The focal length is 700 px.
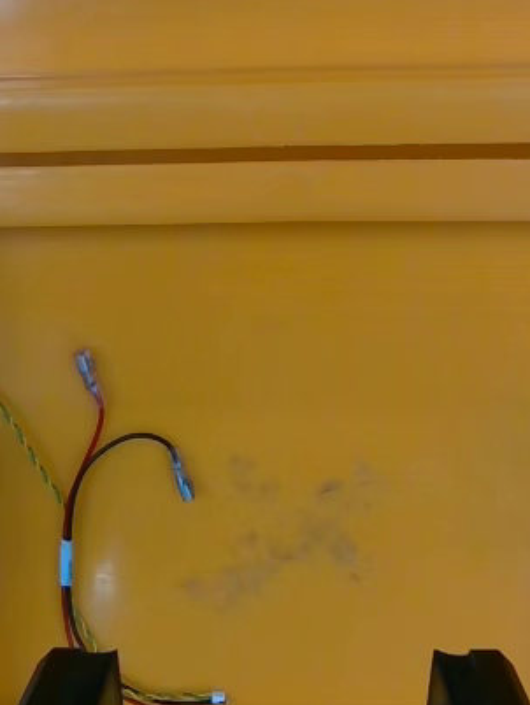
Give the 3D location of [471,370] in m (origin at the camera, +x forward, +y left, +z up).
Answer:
(0.249, -0.074, -0.007)

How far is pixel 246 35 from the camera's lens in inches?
8.40

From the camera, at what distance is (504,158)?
162 millimetres

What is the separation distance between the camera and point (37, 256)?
0.804 ft

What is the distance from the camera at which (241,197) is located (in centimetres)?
17.0

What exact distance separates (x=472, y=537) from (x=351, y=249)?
0.126 m

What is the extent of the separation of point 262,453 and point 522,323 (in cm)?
10.6

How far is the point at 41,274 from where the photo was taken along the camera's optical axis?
247 mm

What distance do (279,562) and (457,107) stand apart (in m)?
0.193

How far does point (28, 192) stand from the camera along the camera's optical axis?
6.80 inches

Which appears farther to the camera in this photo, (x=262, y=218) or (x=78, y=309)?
(x=78, y=309)

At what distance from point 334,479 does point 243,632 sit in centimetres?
8.4

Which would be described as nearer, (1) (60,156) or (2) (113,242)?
(1) (60,156)

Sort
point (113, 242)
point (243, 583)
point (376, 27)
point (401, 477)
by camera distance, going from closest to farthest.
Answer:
1. point (376, 27)
2. point (113, 242)
3. point (401, 477)
4. point (243, 583)

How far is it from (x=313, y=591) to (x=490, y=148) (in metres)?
0.196

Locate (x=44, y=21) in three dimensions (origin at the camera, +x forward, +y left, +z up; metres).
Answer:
(0.217, 0.070, 0.105)

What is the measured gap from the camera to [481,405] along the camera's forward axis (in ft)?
0.831

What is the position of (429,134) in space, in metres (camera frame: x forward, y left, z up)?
(0.160, -0.038, 0.051)

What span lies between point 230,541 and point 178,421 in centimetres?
5.6

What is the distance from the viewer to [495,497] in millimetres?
266

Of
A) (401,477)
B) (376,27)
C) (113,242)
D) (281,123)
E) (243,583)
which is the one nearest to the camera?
(281,123)

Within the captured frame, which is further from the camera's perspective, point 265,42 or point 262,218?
point 265,42

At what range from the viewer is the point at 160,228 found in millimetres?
238
